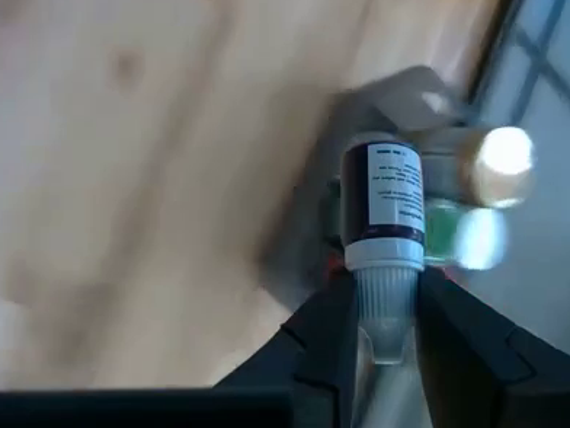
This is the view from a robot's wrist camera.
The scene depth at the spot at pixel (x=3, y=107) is 283 mm.
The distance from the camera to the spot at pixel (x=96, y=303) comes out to 316 mm.
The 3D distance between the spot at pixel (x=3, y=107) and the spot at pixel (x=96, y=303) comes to 126 mm.
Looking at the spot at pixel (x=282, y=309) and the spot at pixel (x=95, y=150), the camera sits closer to the spot at pixel (x=95, y=150).
